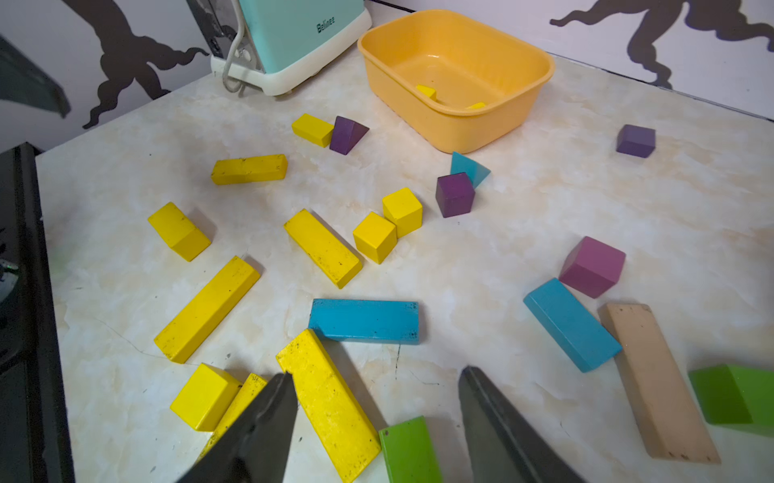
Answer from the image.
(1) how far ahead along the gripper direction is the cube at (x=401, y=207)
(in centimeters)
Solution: approx. 18.1 centimeters
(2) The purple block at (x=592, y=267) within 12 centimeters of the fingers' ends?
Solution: no
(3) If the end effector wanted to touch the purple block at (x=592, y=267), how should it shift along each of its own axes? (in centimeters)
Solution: 16.6 centimeters right, 2.9 centimeters down, 11.5 centimeters forward
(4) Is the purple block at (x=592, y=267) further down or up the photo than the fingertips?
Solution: up
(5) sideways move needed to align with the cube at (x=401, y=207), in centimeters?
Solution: 2.1 centimeters right
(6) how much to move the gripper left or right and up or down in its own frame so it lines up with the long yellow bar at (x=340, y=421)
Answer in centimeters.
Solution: 2.6 centimeters left, 9.8 centimeters down
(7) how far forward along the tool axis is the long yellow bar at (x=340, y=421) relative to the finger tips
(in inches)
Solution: approx. 1.8 inches
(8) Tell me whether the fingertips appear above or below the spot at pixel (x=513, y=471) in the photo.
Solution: above
